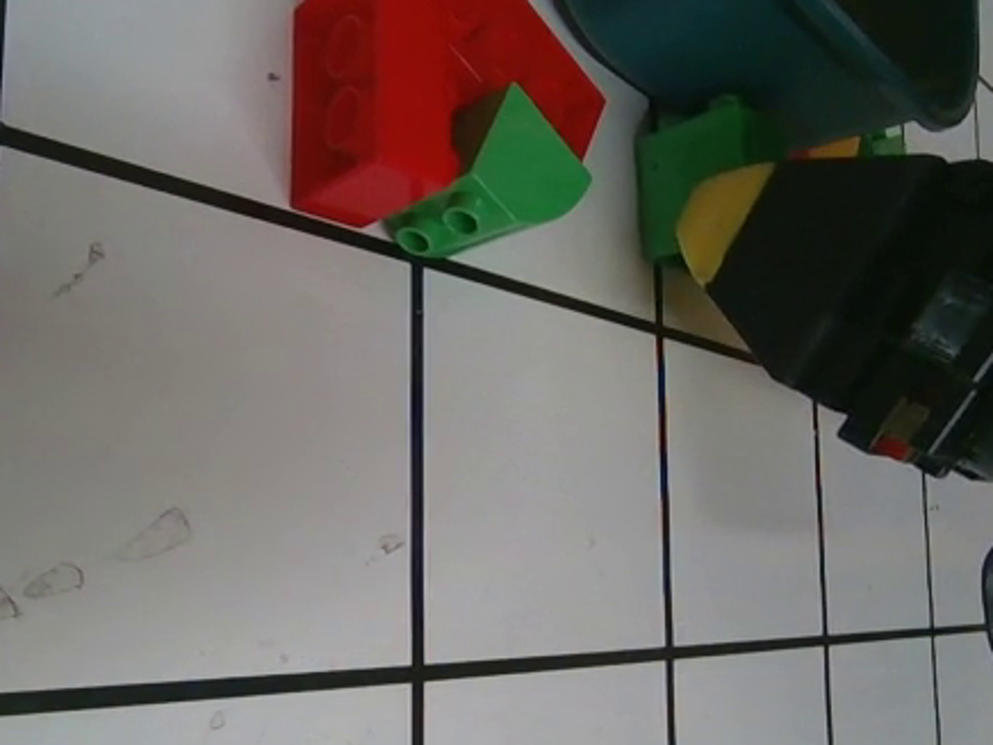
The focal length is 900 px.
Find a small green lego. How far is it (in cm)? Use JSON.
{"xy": [732, 137], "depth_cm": 25.8}
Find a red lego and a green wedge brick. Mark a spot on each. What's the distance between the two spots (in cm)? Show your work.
Red lego: pixel (374, 60), depth: about 17.7 cm
Green wedge brick: pixel (520, 183), depth: about 19.9 cm
Offset across the image: about 3.6 cm
Depth offset = 19.9 - 17.7 = 2.2 cm
Distance = sqrt(offset across the image^2 + depth offset^2) = sqrt(3.6^2 + 2.2^2) = 4.2 cm
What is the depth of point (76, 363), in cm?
16.5
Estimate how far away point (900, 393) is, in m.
0.204
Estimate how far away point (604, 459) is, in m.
0.260
